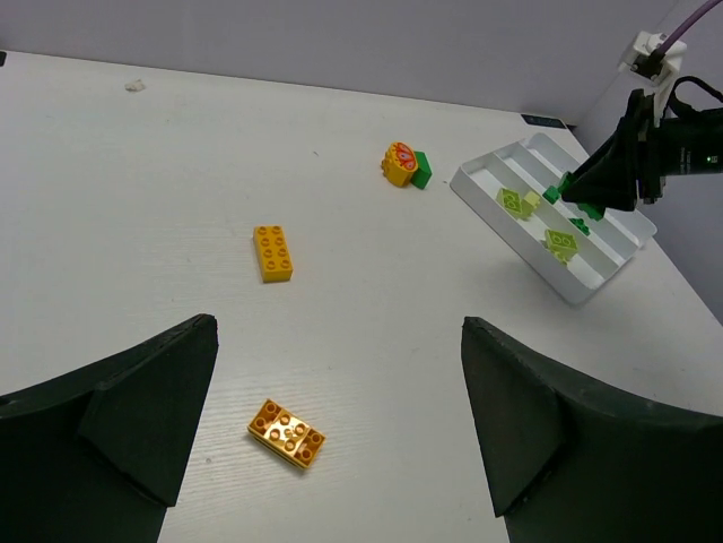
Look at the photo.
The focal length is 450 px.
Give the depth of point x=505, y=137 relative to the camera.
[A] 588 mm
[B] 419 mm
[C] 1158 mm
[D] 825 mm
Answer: [D] 825 mm
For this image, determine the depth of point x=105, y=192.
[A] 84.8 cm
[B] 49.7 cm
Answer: [B] 49.7 cm
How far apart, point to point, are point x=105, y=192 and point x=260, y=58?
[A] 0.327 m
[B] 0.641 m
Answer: [A] 0.327 m
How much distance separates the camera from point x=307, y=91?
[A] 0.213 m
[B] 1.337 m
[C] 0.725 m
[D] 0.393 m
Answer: [C] 0.725 m
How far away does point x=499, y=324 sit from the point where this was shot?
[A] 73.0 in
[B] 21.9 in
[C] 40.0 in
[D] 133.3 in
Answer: [B] 21.9 in
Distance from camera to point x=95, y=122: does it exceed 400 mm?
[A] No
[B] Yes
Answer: [B] Yes
